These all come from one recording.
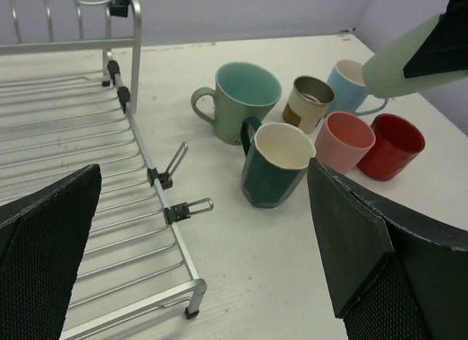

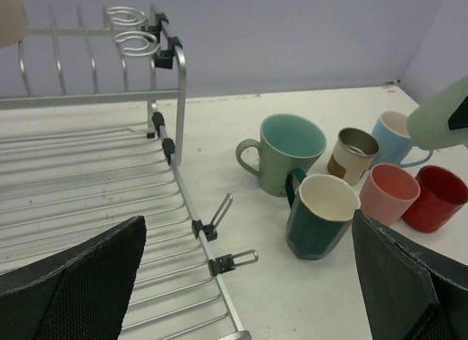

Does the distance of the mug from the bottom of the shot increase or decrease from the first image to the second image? decrease
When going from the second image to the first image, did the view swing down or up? down
